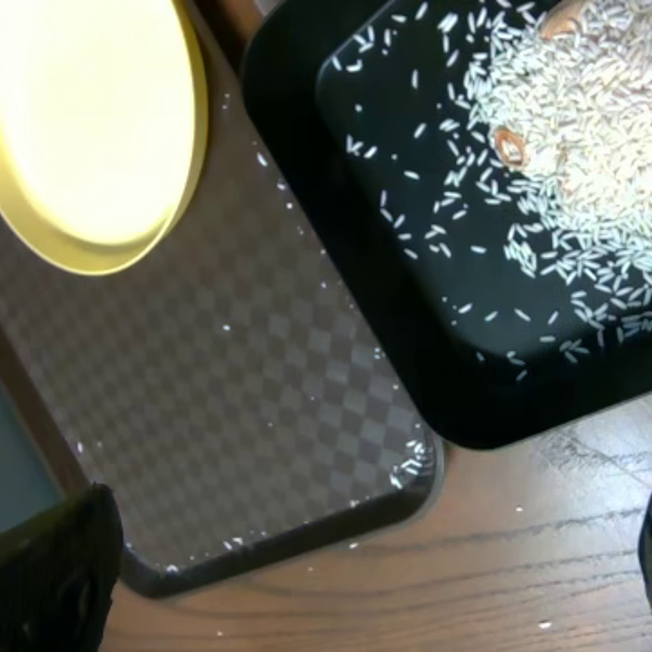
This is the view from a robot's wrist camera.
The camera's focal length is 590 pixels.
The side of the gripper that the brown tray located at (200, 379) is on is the left.
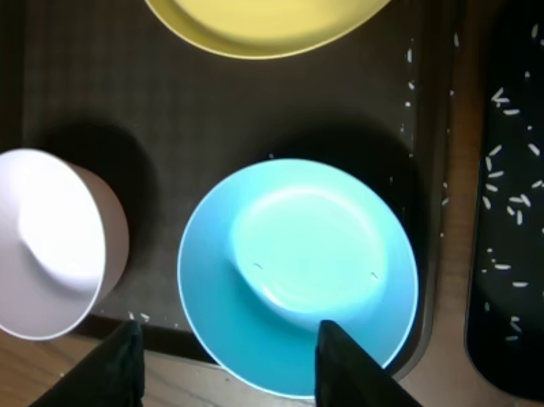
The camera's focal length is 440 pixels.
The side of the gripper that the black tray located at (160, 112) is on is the left.
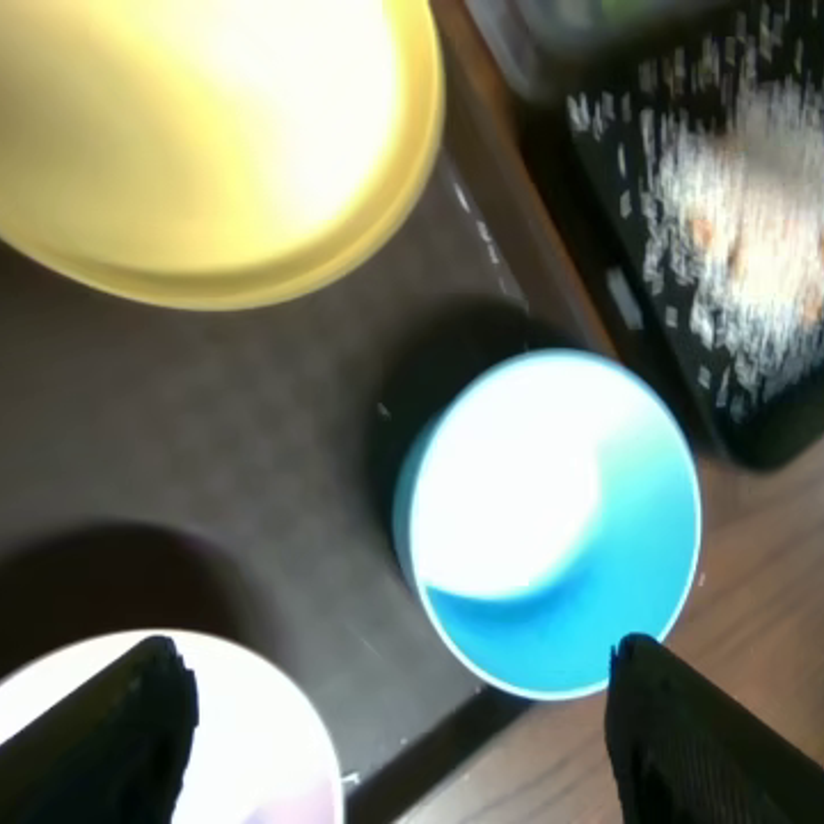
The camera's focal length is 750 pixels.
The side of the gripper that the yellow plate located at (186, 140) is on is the left.
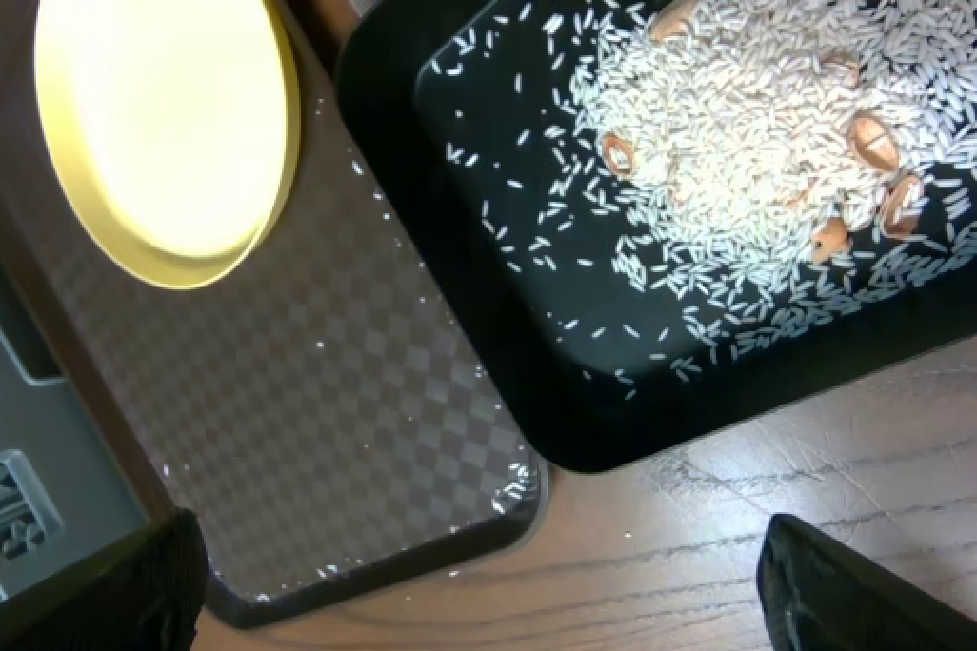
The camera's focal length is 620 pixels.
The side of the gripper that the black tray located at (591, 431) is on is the right.
